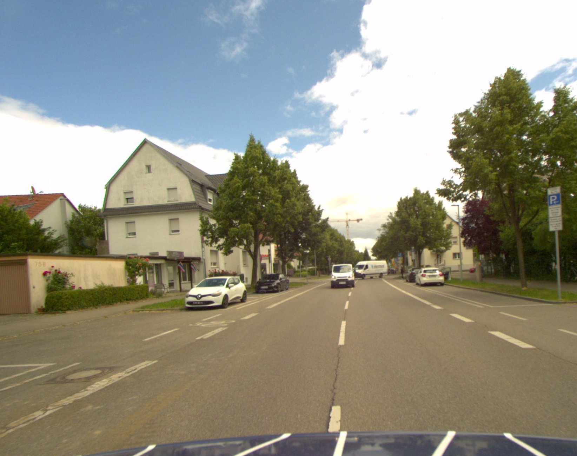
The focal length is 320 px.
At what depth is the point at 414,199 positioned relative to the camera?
3946 cm

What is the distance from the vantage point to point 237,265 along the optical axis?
34788mm

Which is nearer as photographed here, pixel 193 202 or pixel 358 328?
pixel 358 328

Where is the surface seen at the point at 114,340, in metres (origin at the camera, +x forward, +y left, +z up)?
(9.27, 4.58, -3.09)

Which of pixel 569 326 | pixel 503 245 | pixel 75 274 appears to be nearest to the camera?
pixel 569 326

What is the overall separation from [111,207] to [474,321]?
3353 centimetres

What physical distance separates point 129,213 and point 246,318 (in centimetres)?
2473

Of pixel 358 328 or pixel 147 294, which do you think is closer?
pixel 358 328

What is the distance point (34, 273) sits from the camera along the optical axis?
1548 centimetres

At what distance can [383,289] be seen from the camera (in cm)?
2193

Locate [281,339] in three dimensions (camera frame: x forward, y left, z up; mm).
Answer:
(7653, 125, -2729)

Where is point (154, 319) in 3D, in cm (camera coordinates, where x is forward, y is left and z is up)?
(1332, 509, -365)

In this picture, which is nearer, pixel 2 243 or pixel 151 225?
pixel 2 243

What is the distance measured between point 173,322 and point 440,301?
1105 centimetres

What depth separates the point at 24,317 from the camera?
15.0 meters

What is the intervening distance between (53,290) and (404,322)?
15.2 metres

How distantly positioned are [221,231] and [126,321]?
13.0 metres

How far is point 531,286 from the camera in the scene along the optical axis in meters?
15.5

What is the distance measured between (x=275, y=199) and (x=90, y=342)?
17.4 metres

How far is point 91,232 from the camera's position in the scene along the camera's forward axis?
37289 millimetres

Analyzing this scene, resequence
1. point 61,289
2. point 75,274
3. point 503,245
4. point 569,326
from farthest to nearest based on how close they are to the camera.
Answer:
point 503,245
point 75,274
point 61,289
point 569,326

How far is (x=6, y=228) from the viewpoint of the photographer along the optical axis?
23242 millimetres

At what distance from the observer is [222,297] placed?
14611 mm
